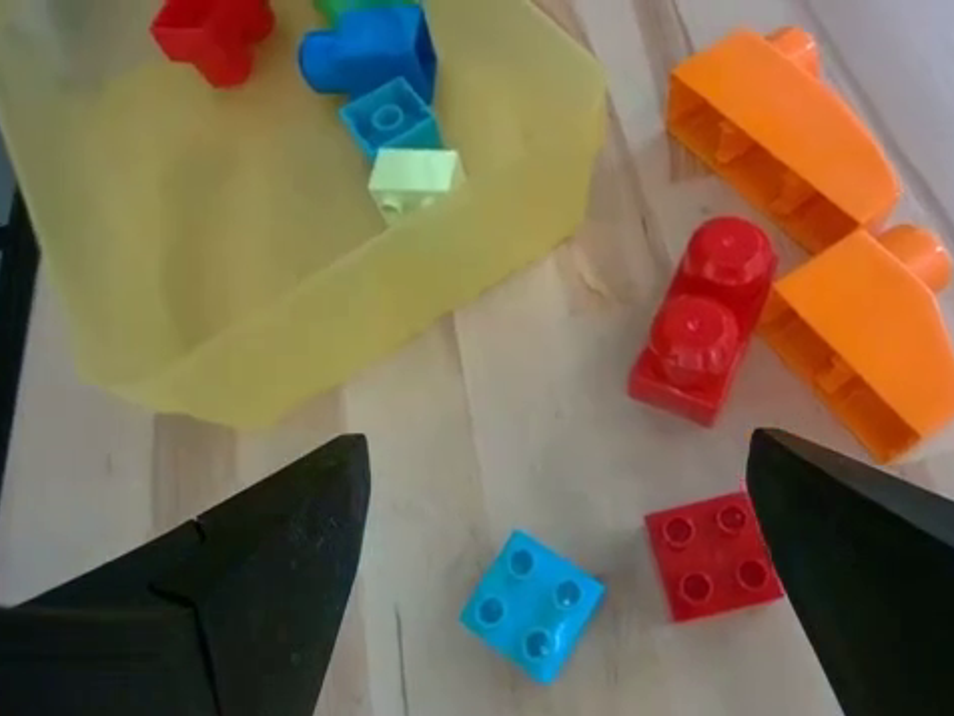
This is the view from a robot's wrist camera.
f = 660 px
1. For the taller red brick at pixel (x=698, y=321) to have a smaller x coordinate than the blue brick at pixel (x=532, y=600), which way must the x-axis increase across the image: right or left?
left
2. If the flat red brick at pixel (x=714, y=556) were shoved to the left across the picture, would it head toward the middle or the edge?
the middle
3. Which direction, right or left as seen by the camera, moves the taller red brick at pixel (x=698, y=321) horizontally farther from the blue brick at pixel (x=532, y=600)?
right
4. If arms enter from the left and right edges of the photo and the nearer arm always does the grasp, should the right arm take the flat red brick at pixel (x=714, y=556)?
yes
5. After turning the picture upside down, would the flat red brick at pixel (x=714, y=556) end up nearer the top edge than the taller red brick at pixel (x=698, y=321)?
yes
